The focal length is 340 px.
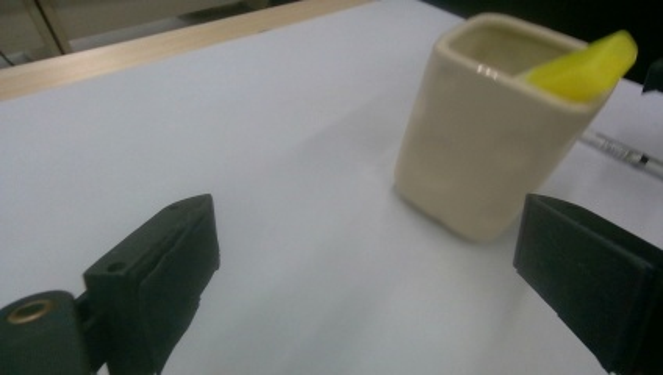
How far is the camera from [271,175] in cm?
24.4

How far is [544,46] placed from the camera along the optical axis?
195 mm

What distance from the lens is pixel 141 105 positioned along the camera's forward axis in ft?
0.926

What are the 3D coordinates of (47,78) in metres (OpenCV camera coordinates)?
(-0.277, -0.106, 0.329)

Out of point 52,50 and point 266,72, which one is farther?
point 52,50

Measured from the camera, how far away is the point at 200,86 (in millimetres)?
310

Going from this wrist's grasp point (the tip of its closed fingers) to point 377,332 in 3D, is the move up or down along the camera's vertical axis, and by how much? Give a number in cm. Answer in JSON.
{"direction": "down", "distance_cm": 6.8}

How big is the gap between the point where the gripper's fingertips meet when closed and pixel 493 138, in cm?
9.3

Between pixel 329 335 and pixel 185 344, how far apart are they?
70 mm

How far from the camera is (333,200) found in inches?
9.23

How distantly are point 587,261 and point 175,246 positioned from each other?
85 mm

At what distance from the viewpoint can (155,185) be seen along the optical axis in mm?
227

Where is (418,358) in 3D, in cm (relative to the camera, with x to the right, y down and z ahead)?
(4.3, 8.6, 17.0)

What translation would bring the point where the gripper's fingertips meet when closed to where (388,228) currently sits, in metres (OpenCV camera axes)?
(0.028, 0.019, 0.109)

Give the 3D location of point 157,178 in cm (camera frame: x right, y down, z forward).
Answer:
(-11.9, -0.6, 23.1)

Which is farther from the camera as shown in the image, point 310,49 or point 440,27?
point 440,27

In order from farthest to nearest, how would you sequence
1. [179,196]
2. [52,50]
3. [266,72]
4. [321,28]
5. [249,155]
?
[52,50] → [321,28] → [266,72] → [249,155] → [179,196]

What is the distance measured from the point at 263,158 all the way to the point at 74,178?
12.5 cm

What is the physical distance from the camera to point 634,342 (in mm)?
61

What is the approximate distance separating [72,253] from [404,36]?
1.345 ft

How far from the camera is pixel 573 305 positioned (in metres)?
0.074

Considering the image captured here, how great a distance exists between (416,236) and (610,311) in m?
0.156

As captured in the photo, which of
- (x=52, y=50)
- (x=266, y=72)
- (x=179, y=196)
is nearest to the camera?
(x=179, y=196)

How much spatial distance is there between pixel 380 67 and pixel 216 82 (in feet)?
0.566

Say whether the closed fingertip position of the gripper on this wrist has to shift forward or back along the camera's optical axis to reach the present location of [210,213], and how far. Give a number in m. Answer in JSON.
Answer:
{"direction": "back", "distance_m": 0.030}

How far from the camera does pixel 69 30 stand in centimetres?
114.2

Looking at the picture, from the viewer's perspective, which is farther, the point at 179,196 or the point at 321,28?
the point at 321,28
